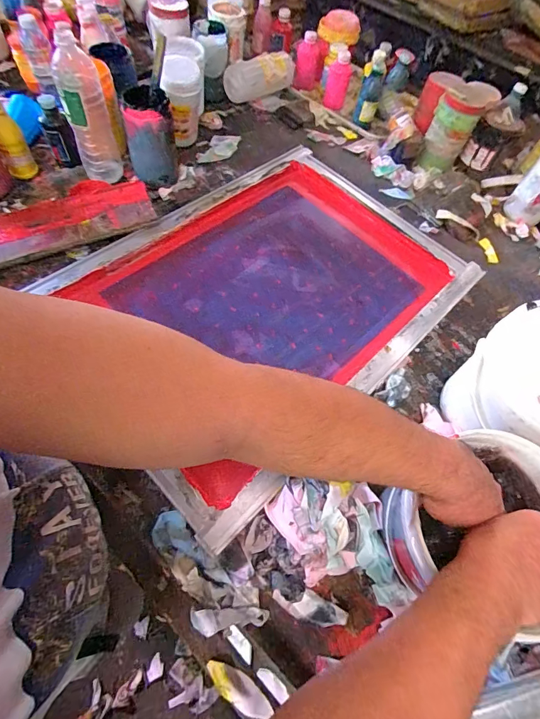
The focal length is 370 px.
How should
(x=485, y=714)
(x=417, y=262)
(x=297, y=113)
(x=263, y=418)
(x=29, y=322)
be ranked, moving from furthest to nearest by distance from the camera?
(x=297, y=113) → (x=417, y=262) → (x=485, y=714) → (x=263, y=418) → (x=29, y=322)

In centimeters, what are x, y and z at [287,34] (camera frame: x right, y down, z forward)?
(6.0, -108.7, 124.9)

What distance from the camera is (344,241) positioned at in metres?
0.843

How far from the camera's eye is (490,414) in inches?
20.43

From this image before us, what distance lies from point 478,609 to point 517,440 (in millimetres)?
204

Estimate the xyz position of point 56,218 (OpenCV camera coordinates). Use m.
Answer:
(-0.435, -0.287, 0.761)

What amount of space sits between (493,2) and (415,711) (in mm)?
2019

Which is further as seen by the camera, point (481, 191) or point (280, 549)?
point (481, 191)

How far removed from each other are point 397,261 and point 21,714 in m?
0.865

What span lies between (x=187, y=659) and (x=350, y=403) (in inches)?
54.78

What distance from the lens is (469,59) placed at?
1.480 m

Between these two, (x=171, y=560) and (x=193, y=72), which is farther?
(x=193, y=72)

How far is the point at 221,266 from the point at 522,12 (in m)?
1.522

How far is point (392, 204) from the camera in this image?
924mm

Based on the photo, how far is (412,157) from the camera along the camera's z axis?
0.953 metres

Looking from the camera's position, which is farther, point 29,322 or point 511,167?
point 511,167

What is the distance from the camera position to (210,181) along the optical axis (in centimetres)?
89.3

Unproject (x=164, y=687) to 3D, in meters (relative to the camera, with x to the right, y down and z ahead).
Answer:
(-0.338, 1.053, 1.202)

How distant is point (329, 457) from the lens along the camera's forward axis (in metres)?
0.280

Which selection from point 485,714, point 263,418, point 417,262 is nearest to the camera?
point 263,418

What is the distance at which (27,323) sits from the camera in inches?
7.77

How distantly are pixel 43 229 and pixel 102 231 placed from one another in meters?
0.123

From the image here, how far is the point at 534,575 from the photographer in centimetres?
34.2
